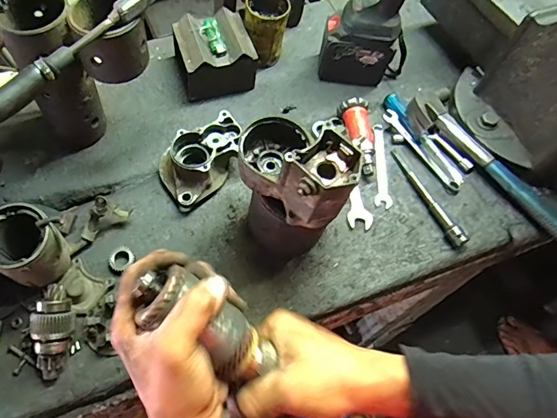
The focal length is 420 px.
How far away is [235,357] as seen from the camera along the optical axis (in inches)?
12.59

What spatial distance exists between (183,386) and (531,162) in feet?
2.14

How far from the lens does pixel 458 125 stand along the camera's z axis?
2.389ft

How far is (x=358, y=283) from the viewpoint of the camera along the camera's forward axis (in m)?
0.62

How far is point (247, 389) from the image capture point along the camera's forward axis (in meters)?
0.33

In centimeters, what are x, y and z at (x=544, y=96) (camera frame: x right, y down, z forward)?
(37.8, -16.4, 65.8)

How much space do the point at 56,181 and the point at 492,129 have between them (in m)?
0.70

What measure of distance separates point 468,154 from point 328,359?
1.674 feet

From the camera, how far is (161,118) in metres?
0.70

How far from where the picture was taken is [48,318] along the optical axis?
1.627 ft

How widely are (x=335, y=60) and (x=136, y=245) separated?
45.8cm

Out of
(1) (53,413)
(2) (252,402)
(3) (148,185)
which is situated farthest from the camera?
(3) (148,185)

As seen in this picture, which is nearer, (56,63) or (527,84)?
(56,63)

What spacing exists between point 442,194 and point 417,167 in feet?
0.19

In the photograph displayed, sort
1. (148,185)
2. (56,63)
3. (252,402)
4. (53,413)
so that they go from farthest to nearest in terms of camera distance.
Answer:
(148,185) → (53,413) → (56,63) → (252,402)

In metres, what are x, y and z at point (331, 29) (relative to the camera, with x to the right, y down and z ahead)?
(0.087, -0.306, 0.724)

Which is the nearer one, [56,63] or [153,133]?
[56,63]

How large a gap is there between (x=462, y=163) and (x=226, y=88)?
16.21 inches

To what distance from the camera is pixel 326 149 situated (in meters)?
0.46

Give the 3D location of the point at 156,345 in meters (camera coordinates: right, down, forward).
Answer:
(-0.083, 0.091, 0.281)

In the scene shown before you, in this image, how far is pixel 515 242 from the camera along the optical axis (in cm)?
68.8

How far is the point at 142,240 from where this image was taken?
61.4 centimetres

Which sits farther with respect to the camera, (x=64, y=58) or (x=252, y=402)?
(x=64, y=58)
